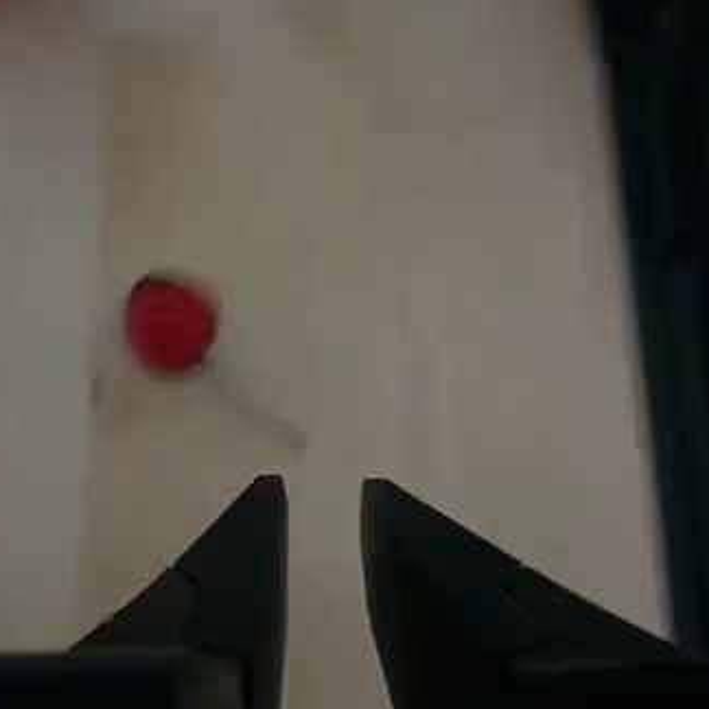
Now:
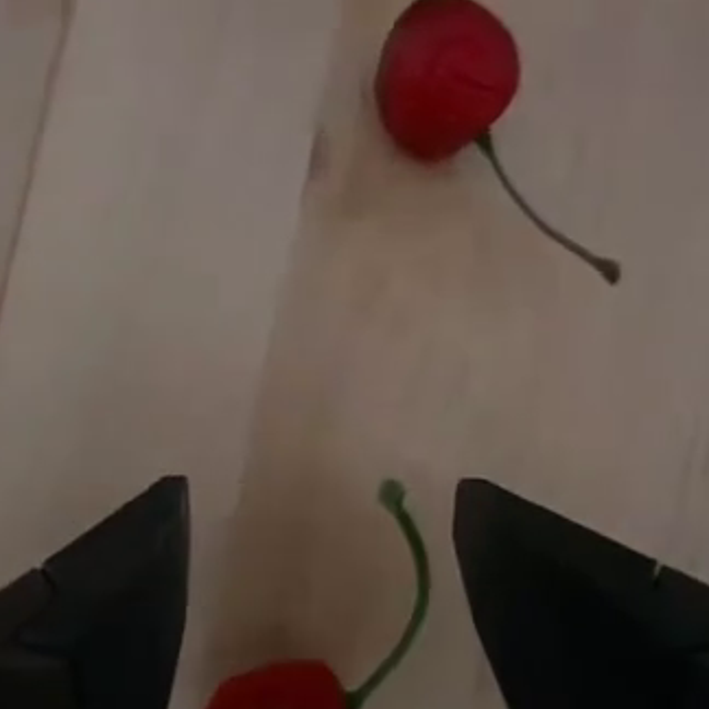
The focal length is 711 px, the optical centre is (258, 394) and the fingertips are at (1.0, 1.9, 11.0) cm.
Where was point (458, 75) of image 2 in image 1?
[172, 329]
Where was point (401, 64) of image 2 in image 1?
[134, 326]
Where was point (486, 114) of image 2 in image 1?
[197, 350]
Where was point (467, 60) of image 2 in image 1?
[175, 320]
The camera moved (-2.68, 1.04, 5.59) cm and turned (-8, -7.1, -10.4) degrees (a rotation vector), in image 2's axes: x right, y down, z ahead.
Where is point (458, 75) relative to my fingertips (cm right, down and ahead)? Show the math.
In image 1: (172, 329)
Lens distortion: small
With the camera's turn undone = (172, 329) rotated by (8, 7.1, 10.4) degrees = (282, 221)
Shift in x = 282 - 458 = -176 px
Pixels from centre = 282 - 258 = 24 px
Depth = (focal length * move right - pixels from centre * move ahead) / shift = (711 * (-2.68) - 24 * 5.59) / (-176) = (-1905.48 - 134.16) / (-176) = -2039.64 / (-176) = 11.6 cm
Right of the camera = (x - centre x) * depth / focal length = (458 - 258) * 11.6 / 711 = 3.3 cm
Down from the camera = (y - centre y) * depth / focal length = (75 - 394) * 11.6 / 711 = -5.2 cm
Offset = (right, down, depth) - fingertips = (3.3, -5.2, 11.6) - (1.0, 1.9, 11.0) = (2.3, -7.1, 0.6) cm
Would closing now pinch that exact spot? no
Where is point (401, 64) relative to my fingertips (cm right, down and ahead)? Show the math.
In image 1: (134, 326)
Lens distortion: small
With the camera's turn undone = (134, 326) rotated by (8, 7.1, 10.4) degrees = (245, 212)
Shift in x = 245 - 401 = -156 px
Pixels from centre = 245 - 258 = -13 px
Depth = (focal length * move right - pixels from centre * move ahead) / shift = (711 * (-2.68) - (-13) * 5.59) / (-156) = (-1905.48 - (-72.67)) / (-156) = -1832.81 / (-156) = 11.7 cm
Right of the camera = (x - centre x) * depth / focal length = (401 - 258) * 11.7 / 711 = 2.4 cm
Down from the camera = (y - centre y) * depth / focal length = (64 - 394) * 11.7 / 711 = -5.4 cm
Offset = (right, down, depth) - fingertips = (2.4, -5.4, 11.7) - (1.0, 1.9, 11.0) = (1.4, -7.3, 0.7) cm
Would closing now pinch that exact spot? no
